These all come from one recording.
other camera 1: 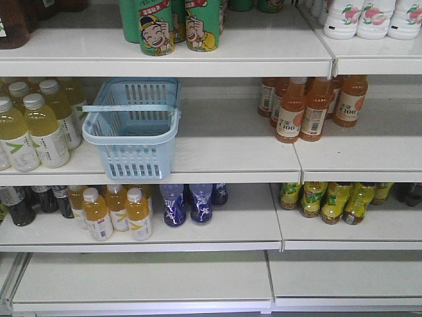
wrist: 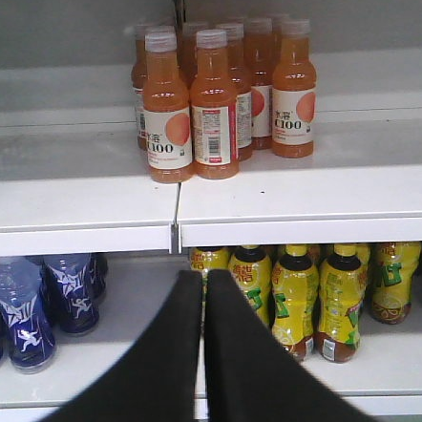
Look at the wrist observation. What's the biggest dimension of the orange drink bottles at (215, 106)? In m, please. 0.20 metres.
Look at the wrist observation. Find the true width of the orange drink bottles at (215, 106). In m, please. 0.06 metres.
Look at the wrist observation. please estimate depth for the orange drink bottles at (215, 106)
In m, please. 0.61 metres.
